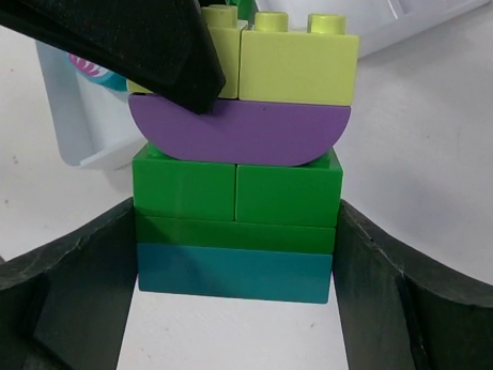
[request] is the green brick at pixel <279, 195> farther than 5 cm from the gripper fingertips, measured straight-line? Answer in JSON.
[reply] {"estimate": false}
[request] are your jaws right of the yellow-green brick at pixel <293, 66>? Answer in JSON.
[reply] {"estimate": false}
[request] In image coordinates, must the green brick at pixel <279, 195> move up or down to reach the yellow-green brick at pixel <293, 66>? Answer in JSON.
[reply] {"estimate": "up"}
